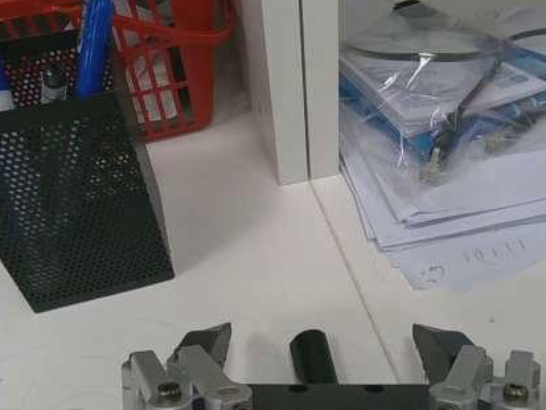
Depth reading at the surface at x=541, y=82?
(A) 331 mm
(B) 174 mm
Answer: (A) 331 mm
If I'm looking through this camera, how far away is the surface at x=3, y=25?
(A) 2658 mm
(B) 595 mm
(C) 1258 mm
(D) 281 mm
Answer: (D) 281 mm
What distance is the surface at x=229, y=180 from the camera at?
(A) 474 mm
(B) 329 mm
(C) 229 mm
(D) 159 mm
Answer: (B) 329 mm
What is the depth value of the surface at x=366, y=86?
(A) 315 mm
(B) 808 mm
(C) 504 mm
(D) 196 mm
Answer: (A) 315 mm
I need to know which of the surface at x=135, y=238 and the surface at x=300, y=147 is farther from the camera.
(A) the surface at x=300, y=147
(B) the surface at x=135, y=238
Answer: (A) the surface at x=300, y=147
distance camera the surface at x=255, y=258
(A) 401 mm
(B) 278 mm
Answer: (B) 278 mm
